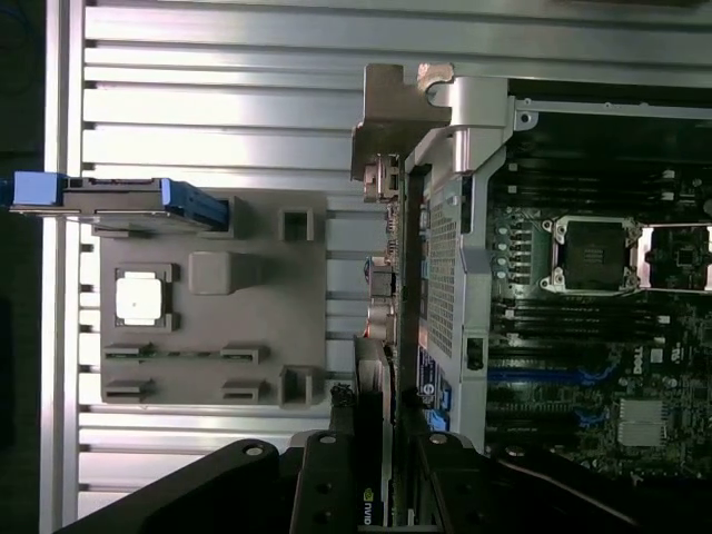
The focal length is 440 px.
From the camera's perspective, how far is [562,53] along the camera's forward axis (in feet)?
1.419

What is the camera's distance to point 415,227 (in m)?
0.415

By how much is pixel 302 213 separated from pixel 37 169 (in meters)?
1.260

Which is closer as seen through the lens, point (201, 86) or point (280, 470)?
point (280, 470)

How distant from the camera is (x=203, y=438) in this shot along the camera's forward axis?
435 millimetres

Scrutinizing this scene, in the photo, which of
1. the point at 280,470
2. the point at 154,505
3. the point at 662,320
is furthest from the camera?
the point at 662,320

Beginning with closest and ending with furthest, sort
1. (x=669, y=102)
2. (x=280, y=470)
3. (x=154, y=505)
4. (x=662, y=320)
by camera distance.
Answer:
(x=154, y=505), (x=280, y=470), (x=669, y=102), (x=662, y=320)

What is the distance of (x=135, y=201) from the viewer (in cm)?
27.5

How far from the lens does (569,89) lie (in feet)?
0.865

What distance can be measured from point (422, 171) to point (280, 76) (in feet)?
0.560

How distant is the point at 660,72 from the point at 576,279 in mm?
228

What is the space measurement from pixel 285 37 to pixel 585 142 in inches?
11.62

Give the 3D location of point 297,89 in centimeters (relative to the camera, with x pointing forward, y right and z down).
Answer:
(42.9, -5.7, -18.0)

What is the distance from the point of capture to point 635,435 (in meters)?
0.415

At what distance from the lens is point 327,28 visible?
42.9 cm

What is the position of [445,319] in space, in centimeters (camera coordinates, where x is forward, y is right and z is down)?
(31.1, 6.4, 3.4)

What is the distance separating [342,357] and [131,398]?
199 millimetres

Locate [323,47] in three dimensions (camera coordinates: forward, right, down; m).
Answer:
(0.429, -0.031, -0.222)

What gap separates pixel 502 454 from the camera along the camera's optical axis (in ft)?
0.329

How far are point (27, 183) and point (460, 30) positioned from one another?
39.4cm

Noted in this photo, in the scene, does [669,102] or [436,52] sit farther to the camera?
[436,52]

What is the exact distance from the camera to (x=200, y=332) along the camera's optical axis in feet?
1.397

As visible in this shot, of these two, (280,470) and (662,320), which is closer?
(280,470)
